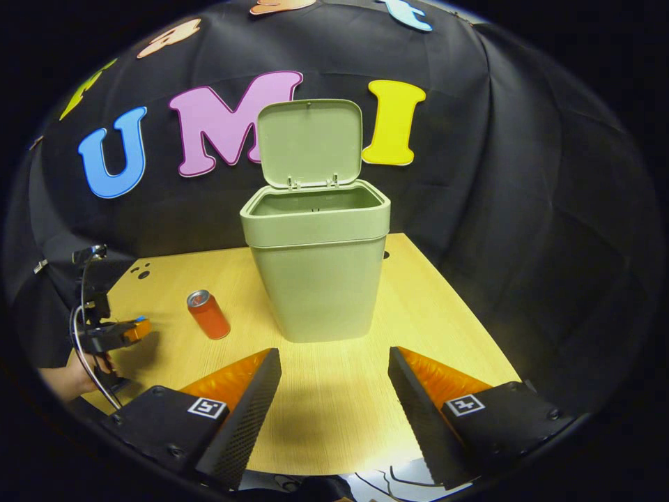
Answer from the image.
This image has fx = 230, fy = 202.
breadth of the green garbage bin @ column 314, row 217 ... 18.5 cm
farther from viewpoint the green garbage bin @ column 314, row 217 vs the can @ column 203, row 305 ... The can
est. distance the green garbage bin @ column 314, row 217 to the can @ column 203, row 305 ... 29.0 cm
